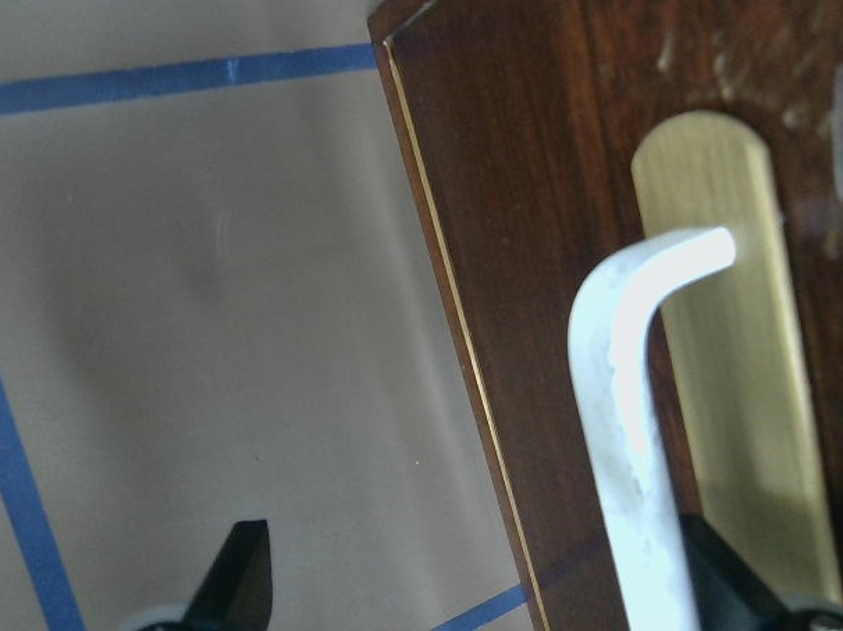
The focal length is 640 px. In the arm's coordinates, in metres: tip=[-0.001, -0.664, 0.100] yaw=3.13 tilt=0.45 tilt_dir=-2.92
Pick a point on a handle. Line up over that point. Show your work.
Handle: at (630, 423)
Going straight down, the gripper lands at: (337, 446)
Gap right in the image ≈ 0.013 m
Gap up in the image ≈ 0.033 m
Image right, in the arm's axes = (cos(yaw), sin(yaw)) = (cos(3.13), sin(3.13)) = (-1.000, 0.012)
Image up, in the arm's axes = (-sin(yaw), cos(yaw)) = (-0.012, -1.000)
Move = gap right * image right + gap up * image up = 0.013 * (-1.000, 0.012) + 0.033 * (-0.012, -1.000) = (-0.013, -0.033) m
Target = tip + move = (-0.001, -0.664) + (-0.013, -0.033) = (-0.014, -0.697) m
Distance to move = sqrt((-0.013)^2 + (-0.033)^2) = 0.035 m
Already lined up (within 0.02 m)? 0.035 >= 0.02, so no
